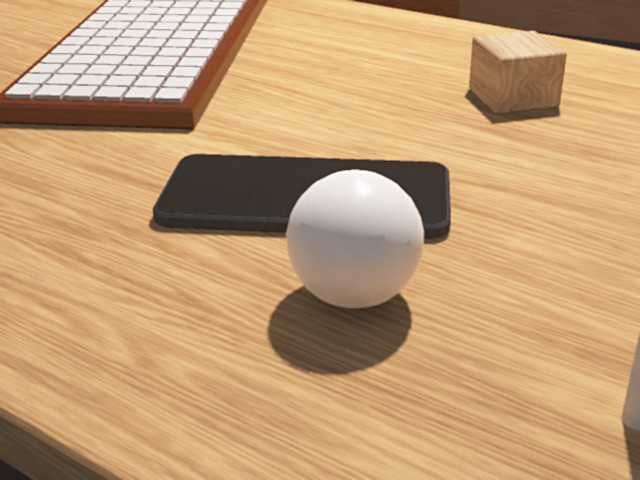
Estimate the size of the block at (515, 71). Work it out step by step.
Actual size ~ 6.1 cm
Opposite edges: (470, 76), (564, 67)
Size in pixels = sqrt((564 - 470)**2 + (76 - 67)**2) = 94 px
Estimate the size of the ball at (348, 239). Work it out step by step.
Actual size ~ 5.5 cm
Opposite edges: (286, 239), (423, 239)
Size in pixels = 423 - 286 = 137 px
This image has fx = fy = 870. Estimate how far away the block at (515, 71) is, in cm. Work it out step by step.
Distance = focal length * actual size / size in pixels = 870 * 6.1 / 94 = 56.5 cm
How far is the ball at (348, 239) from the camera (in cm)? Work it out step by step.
Distance = focal length * actual size / size in pixels = 870 * 5.5 / 137 = 34.9 cm
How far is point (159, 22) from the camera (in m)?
0.660
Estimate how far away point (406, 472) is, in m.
0.288
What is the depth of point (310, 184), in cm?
44.7
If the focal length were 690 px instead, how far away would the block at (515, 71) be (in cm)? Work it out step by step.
Distance = focal length * actual size / size in pixels = 690 * 6.1 / 94 = 44.8 cm
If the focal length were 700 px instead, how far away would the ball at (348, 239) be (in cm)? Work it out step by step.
Distance = focal length * actual size / size in pixels = 700 * 5.5 / 137 = 28.1 cm
